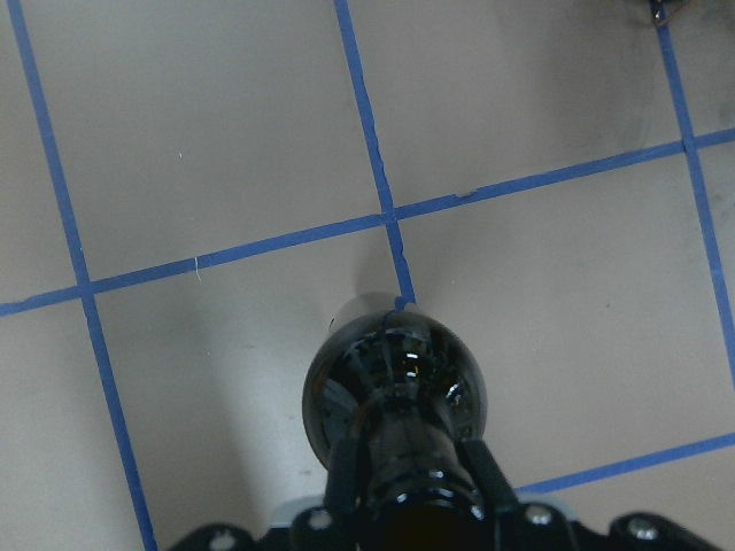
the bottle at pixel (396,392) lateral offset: 3mm to the left
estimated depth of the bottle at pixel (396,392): 179mm
